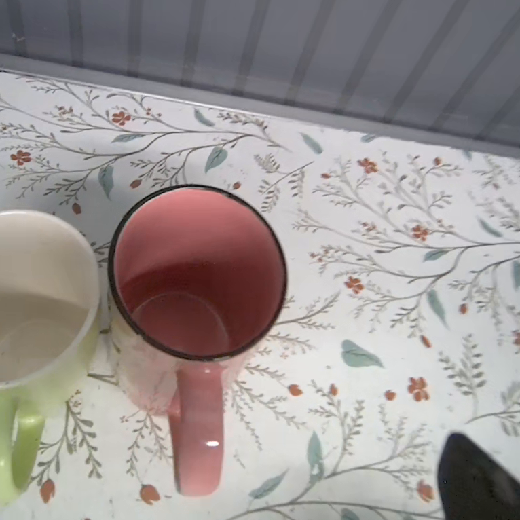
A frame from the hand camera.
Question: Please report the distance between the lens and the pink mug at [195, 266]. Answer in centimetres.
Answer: 29.9

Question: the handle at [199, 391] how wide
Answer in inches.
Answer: 0.8

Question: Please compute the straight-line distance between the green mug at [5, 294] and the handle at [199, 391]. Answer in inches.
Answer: 5.7

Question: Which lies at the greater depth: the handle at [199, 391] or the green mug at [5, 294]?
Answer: green mug

